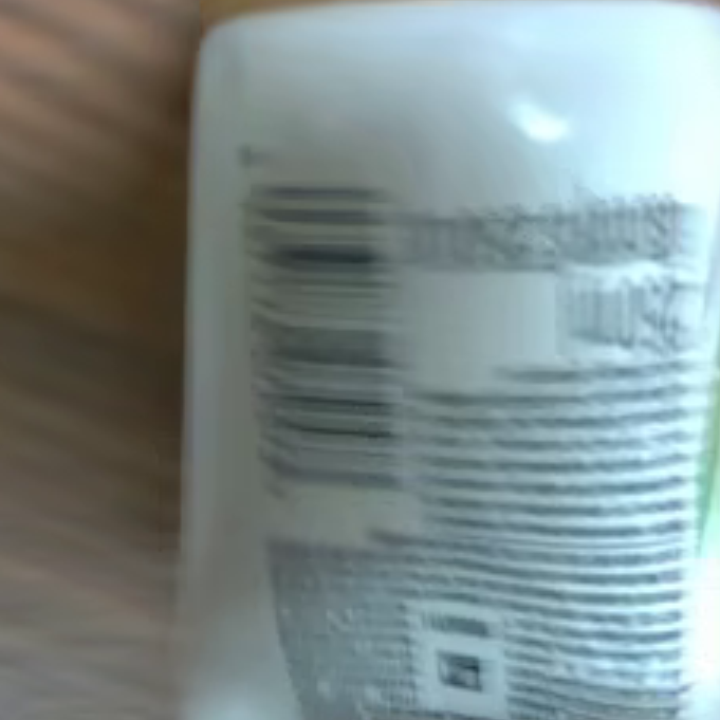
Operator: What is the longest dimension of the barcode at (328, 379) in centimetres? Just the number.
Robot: 2.8
